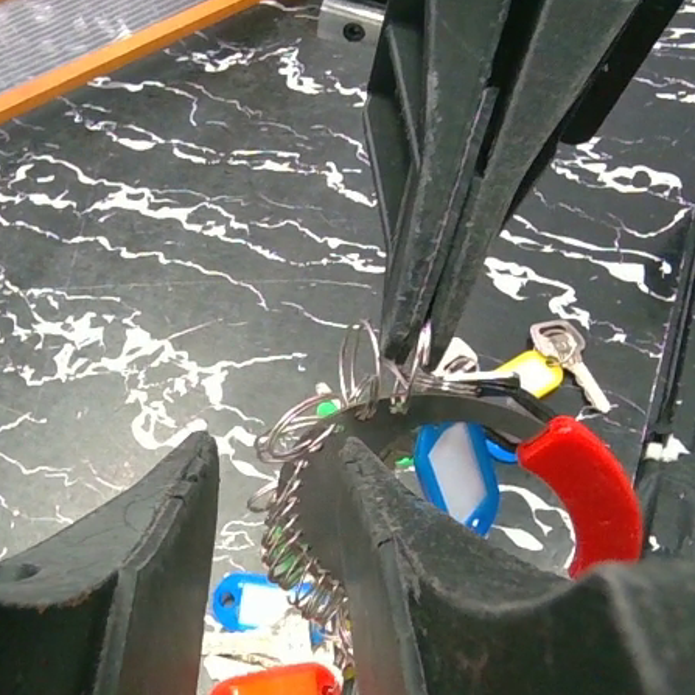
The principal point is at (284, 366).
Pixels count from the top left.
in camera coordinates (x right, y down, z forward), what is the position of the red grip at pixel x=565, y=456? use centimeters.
(6.5, 2.1, 15.6)
